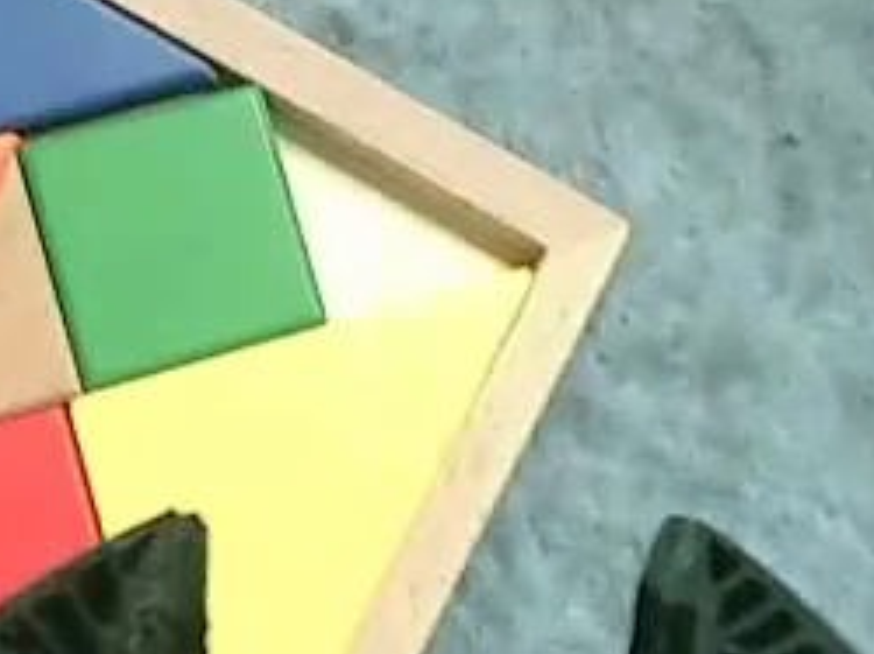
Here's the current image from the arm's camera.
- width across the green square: 35 mm
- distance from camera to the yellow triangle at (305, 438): 221 mm
